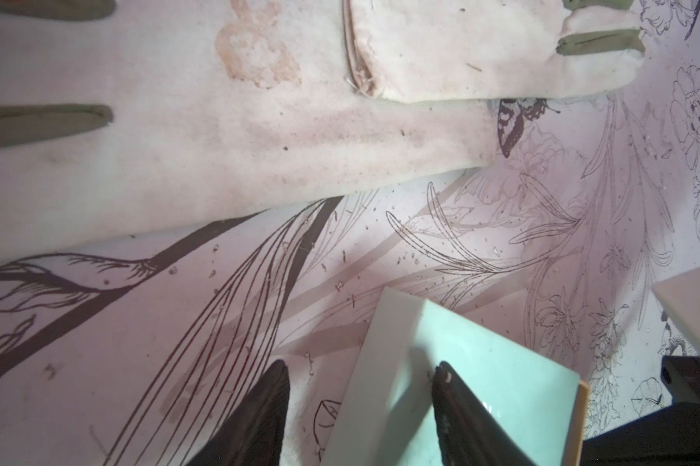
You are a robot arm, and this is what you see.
gripper-frame offset to the white work glove at (426, 49), in centimeters?
Answer:
right 3 / up 10 / forward 9
